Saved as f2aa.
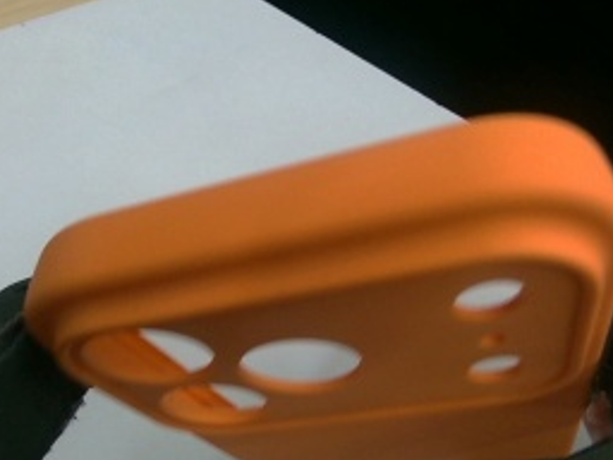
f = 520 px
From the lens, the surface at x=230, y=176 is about 12.4 in away.
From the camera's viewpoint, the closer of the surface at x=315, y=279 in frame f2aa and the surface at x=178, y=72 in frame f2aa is the surface at x=315, y=279 in frame f2aa.
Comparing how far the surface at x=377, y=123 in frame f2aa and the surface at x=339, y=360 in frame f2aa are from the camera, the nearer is the surface at x=339, y=360 in frame f2aa.
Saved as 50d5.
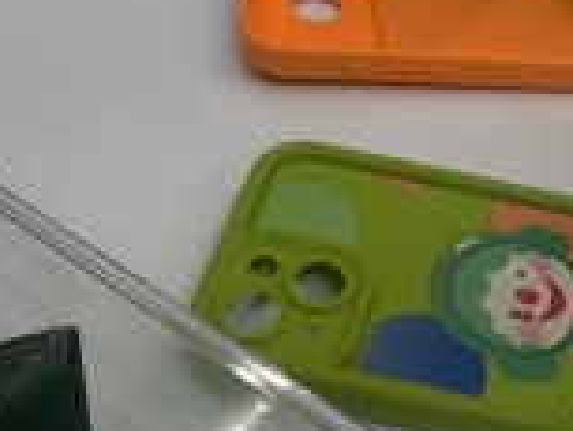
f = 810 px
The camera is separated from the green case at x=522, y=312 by 7.6 in.
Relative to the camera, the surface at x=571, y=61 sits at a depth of 10.3 in.
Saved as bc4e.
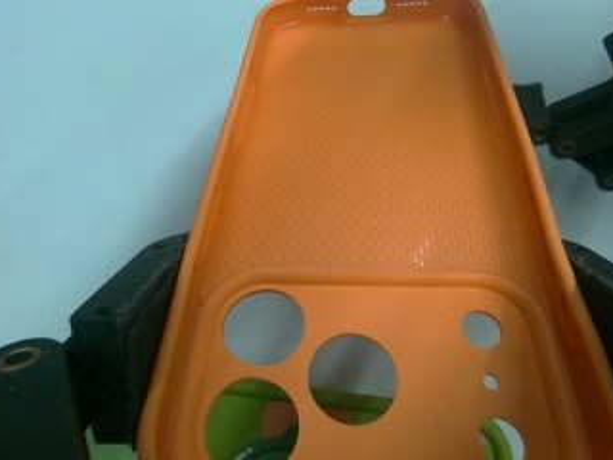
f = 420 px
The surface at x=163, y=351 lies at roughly 2.8 in from the camera.
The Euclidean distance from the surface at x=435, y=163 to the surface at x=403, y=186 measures 0.4 in.
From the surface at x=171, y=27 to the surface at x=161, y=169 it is 3.8 in.
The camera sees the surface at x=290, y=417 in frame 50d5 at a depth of 7.3 in.
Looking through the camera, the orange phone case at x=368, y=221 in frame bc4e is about 3.4 in away.
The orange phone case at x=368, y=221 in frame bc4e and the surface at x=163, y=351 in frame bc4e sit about 1.8 in from each other.
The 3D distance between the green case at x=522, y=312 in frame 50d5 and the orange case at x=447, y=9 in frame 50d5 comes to 5.6 in.
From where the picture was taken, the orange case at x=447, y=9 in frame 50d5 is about 11.6 in away.
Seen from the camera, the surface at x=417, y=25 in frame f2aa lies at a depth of 30.3 in.
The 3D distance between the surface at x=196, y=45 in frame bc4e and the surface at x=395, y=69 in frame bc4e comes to 6.0 in.
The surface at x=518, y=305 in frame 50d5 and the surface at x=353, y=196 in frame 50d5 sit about 2.1 in from each other.
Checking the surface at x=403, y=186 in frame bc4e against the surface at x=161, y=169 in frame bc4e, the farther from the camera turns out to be the surface at x=161, y=169 in frame bc4e.
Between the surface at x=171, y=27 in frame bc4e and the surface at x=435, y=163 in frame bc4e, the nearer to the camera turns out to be the surface at x=435, y=163 in frame bc4e.
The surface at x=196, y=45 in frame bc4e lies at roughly 9.0 in from the camera.
